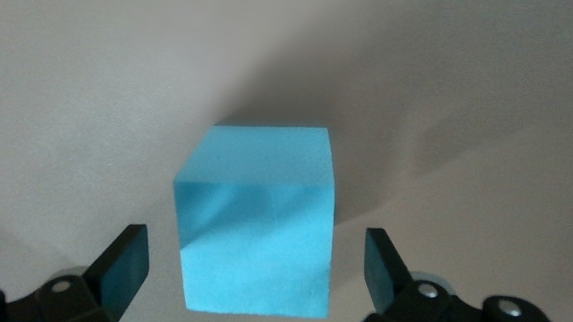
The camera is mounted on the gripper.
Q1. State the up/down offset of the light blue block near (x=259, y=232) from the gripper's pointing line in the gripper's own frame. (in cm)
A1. Up 1.8 cm

